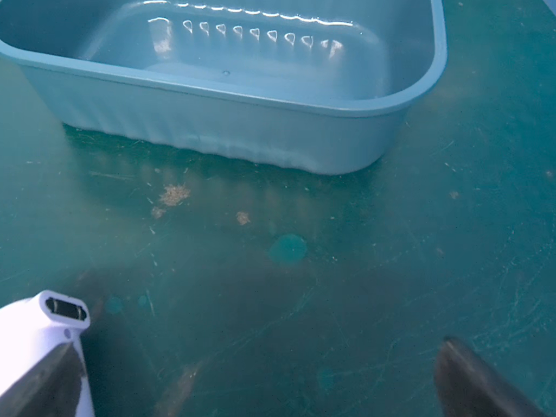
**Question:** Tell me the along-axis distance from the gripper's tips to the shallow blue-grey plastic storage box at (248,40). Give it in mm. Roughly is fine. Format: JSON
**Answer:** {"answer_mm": 244}

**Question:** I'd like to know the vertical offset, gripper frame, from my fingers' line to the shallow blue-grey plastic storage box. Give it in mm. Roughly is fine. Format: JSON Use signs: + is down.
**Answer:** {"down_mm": -42}

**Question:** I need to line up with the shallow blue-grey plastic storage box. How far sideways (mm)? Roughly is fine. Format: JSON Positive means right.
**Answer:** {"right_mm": -3}

